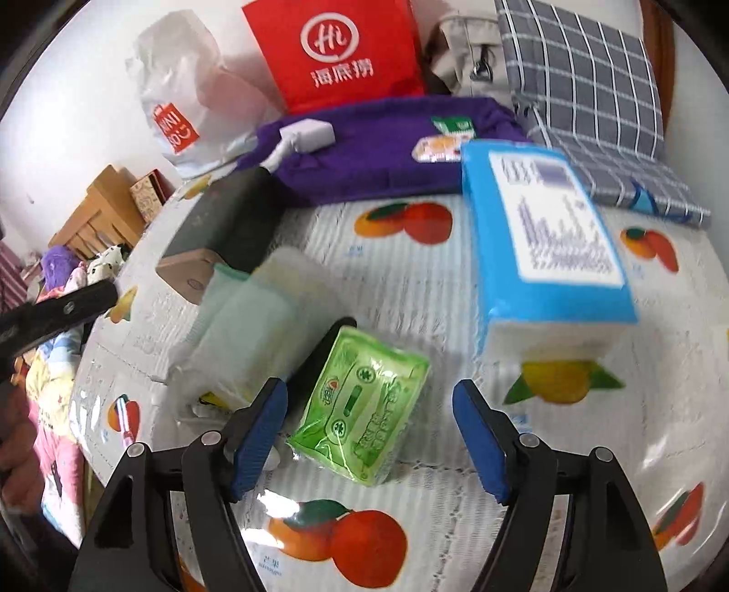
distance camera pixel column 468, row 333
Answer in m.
0.168
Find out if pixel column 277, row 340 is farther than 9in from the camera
no
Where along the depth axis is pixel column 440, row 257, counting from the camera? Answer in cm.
20.3
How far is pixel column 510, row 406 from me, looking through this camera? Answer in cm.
13.8
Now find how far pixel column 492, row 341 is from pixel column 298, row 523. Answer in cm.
15.1
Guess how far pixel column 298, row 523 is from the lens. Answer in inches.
5.0
